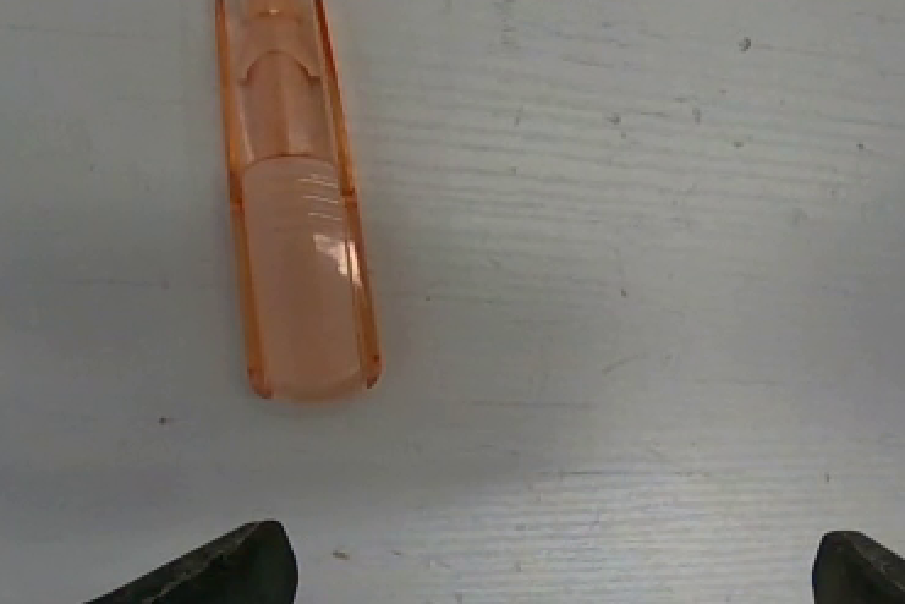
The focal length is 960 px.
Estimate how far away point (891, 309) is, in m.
0.234
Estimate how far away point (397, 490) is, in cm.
21.7
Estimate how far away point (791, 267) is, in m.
0.226
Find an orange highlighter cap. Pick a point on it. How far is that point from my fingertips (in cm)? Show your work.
Where the fingertips would meet: pixel (548, 550), depth ≈ 14.9 cm
Orange highlighter cap: pixel (311, 328), depth ≈ 19.3 cm
Forward = object depth - fingertip depth = 19.3 - 14.9 = 4.4 cm
Right of the fingertips ≈ -4.9 cm
Down from the fingertips ≈ -3.9 cm
Total distance = √(forward² + right² + down²) = √(4.4² + (-4.9)² + (-3.9)²) = 7.7 cm
